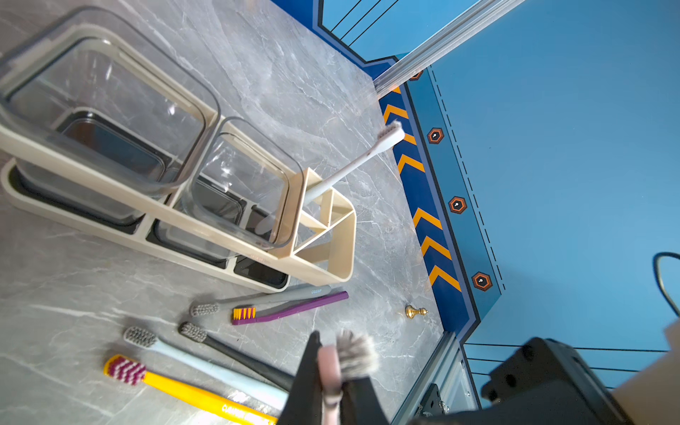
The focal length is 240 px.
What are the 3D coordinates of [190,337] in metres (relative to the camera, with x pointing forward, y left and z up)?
(0.202, 0.120, -0.102)

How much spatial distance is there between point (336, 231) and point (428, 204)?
1.769 ft

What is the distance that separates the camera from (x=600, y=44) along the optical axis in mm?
488

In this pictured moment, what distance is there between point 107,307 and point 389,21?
70.9cm

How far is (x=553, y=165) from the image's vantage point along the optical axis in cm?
53.9

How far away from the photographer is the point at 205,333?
8.08 inches

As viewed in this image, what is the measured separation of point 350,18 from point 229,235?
0.58 metres

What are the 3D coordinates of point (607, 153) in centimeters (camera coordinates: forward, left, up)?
(48.7, -56.3, 10.5)

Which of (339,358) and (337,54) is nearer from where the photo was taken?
(339,358)

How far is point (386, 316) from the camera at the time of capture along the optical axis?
1.460 ft

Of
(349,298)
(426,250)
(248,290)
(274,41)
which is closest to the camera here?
(248,290)

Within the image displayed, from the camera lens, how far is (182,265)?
8.59 inches

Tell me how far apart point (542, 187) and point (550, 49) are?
292 mm

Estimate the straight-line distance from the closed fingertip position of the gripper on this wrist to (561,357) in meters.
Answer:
0.12

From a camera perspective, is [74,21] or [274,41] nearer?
[74,21]

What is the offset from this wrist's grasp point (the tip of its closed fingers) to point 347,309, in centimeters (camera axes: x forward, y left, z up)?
(27.6, -2.3, -9.6)

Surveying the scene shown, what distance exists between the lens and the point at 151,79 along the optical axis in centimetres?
15.2

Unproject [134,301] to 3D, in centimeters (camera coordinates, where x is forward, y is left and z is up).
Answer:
(18.9, 15.7, -6.9)

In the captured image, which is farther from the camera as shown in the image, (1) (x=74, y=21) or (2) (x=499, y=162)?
(2) (x=499, y=162)

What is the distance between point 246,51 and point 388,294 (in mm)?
462

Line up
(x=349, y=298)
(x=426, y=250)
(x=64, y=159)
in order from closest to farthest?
(x=64, y=159)
(x=349, y=298)
(x=426, y=250)

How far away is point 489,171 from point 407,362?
1.563 ft

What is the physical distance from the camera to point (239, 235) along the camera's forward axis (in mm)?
162

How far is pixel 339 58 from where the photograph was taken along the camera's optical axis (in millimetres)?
591

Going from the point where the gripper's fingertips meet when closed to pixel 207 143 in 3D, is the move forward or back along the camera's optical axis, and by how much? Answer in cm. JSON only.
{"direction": "forward", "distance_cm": 6.5}

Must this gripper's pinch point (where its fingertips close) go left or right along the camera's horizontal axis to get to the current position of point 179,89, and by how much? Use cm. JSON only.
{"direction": "left", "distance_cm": 10.1}

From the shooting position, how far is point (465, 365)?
25.82 inches
